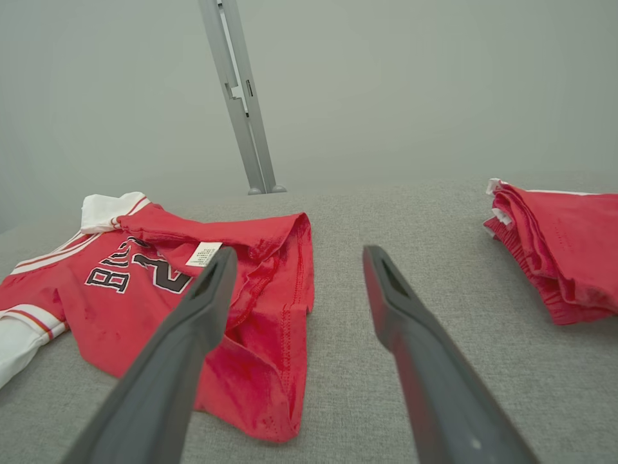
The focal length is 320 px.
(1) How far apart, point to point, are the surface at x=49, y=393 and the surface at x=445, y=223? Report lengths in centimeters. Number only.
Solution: 39.4
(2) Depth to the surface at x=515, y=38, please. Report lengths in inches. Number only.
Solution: 24.4
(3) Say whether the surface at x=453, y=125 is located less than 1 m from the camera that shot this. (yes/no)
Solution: yes
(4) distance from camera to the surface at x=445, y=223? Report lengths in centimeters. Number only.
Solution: 34.6
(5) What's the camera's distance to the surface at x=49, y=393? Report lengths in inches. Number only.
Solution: 9.3
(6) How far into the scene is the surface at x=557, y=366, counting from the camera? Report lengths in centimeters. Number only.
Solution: 20.3
